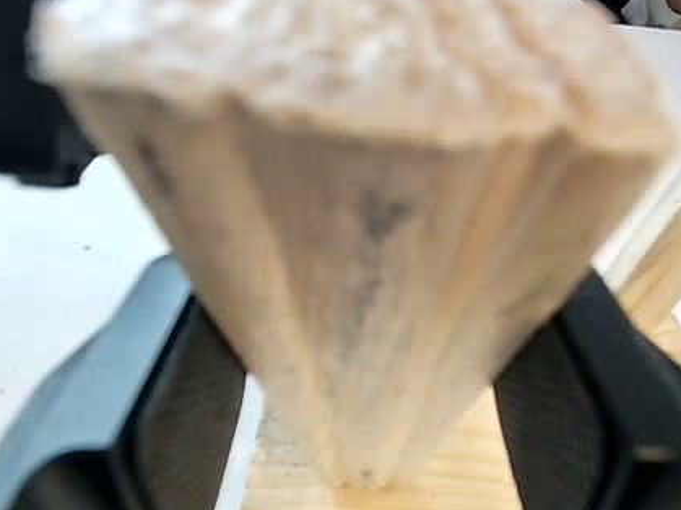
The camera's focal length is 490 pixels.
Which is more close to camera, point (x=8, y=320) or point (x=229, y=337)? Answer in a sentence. In this photo, of point (x=8, y=320) and point (x=229, y=337), the one closer to the camera is point (x=229, y=337).
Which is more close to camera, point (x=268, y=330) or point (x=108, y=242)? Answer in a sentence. In this photo, of point (x=268, y=330) and point (x=108, y=242), the one closer to the camera is point (x=268, y=330).
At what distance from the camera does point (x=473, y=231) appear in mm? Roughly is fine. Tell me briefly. Point (x=473, y=231) appears at a camera distance of 52 millimeters.
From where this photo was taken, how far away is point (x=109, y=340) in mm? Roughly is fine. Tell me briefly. From the lens, point (x=109, y=340) is about 62 millimeters away.
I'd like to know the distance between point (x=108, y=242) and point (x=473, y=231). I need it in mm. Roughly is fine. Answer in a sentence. The direct distance between point (x=108, y=242) and point (x=473, y=231) works out to 291 millimeters.
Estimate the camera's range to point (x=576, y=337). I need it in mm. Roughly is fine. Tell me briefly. The distance from the camera to point (x=576, y=337) is 60 millimeters.
